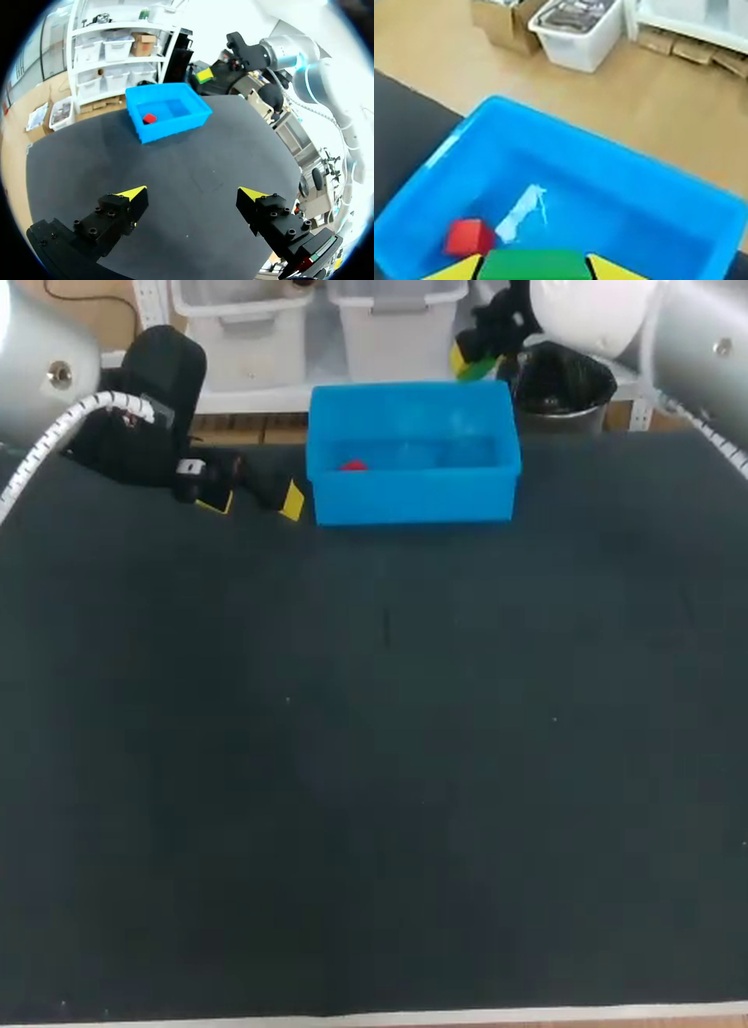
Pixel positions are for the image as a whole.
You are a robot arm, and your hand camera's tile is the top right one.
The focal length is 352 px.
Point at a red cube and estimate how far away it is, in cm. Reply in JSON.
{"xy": [467, 238], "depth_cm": 26.3}
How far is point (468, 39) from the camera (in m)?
1.768
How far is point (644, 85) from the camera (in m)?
1.336
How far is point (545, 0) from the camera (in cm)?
151.5
